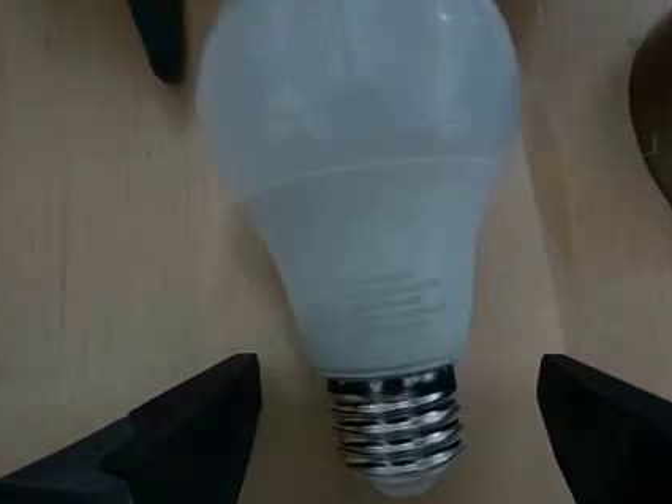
> Lateral offset, tool tip to the bulb (inches)? Just the number. Count left as positive.
0.4
> Determine the vertical component, in the gripper camera image, of the bulb's offset from the gripper's pointing line. (in inches) Just the number. Positive means up.
2.2
